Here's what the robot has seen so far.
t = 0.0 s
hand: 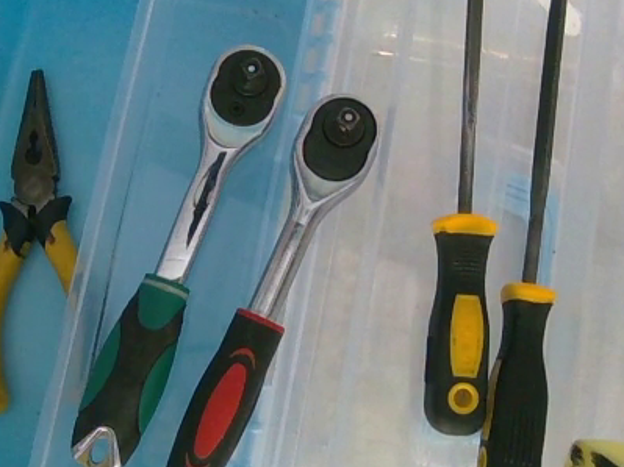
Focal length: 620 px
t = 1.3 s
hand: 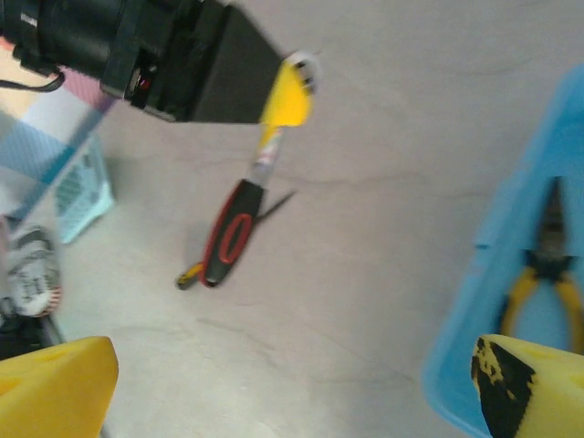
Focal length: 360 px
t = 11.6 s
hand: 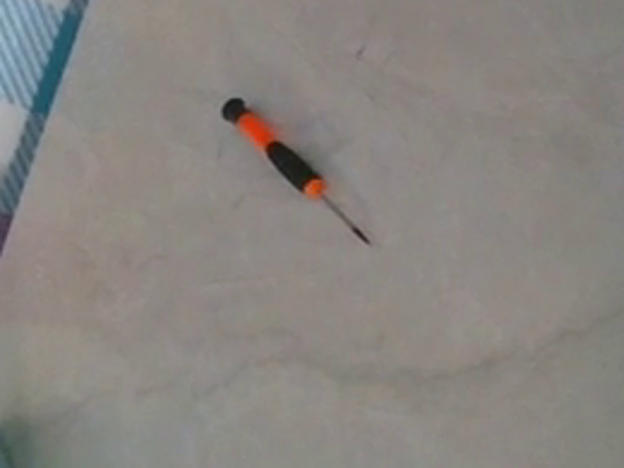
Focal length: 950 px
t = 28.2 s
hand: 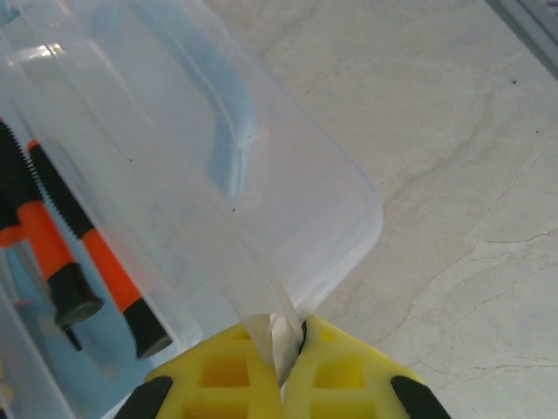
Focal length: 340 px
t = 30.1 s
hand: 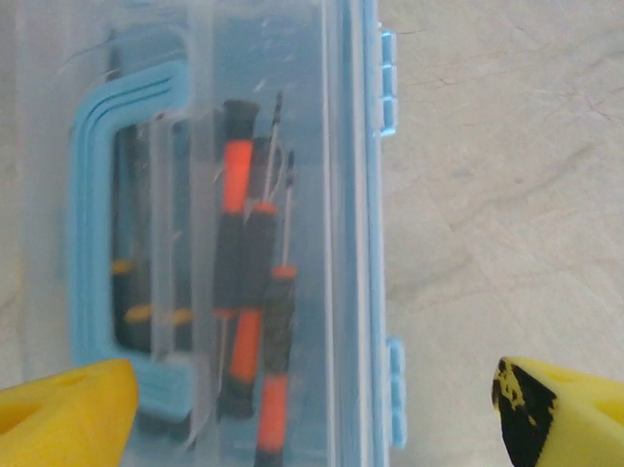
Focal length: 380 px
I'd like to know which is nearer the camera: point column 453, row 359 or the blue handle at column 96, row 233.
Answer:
The blue handle at column 96, row 233
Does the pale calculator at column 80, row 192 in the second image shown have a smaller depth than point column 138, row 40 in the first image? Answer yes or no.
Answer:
No
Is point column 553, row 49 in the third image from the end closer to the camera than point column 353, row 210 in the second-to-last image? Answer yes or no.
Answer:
No
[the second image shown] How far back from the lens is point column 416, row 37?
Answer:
40.3 cm
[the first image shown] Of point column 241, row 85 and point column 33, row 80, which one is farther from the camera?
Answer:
Point column 33, row 80
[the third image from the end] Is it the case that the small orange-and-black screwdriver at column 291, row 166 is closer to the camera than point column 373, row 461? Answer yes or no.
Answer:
No
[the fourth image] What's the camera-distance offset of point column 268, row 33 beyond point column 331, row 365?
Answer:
22.3 cm
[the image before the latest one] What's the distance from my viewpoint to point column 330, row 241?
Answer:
25.1 cm
